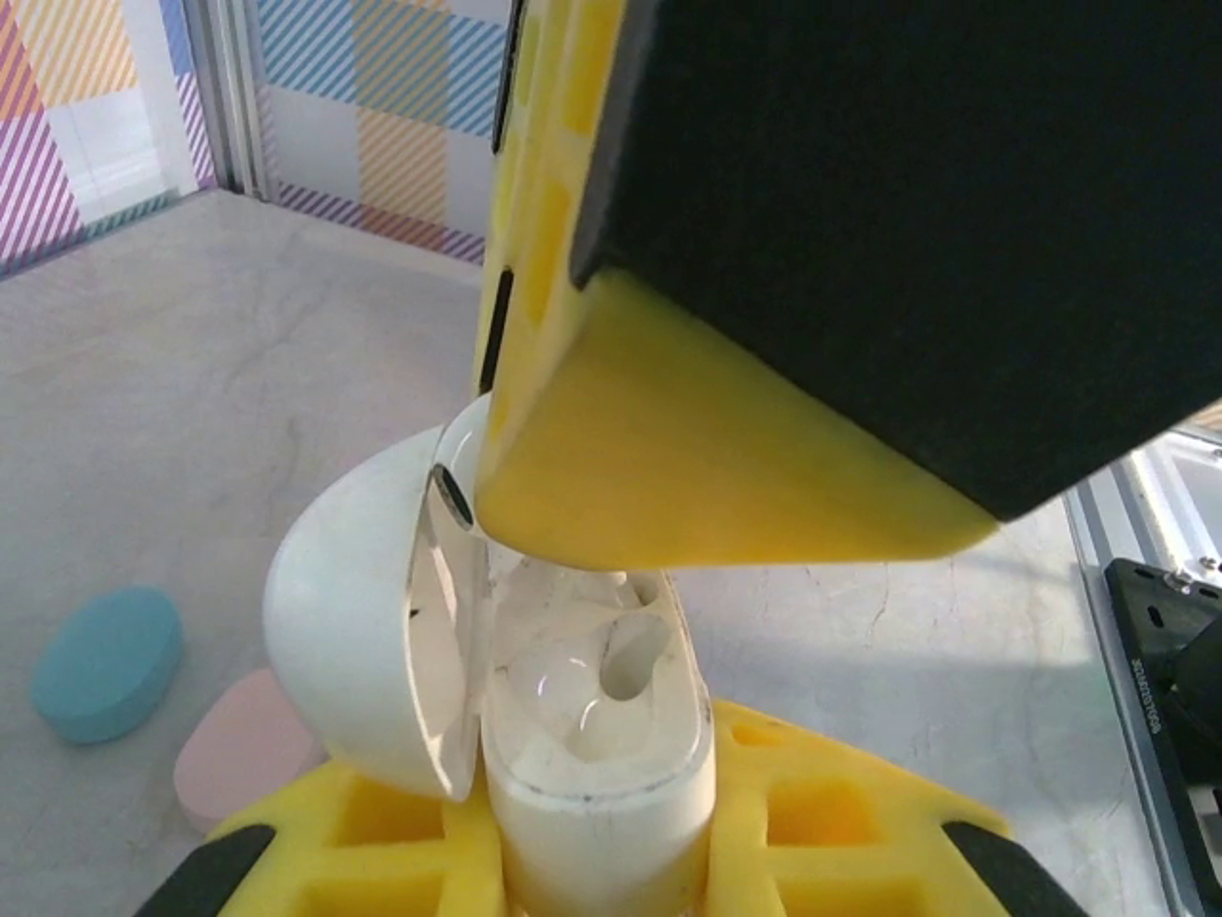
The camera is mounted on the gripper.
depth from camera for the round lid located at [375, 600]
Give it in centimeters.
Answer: about 5.8 centimeters
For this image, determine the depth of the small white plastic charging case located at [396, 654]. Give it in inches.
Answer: about 2.2 inches
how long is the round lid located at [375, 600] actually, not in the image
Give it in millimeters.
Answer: about 31 millimeters
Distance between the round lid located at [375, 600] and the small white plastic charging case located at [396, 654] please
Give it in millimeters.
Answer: about 5 millimeters
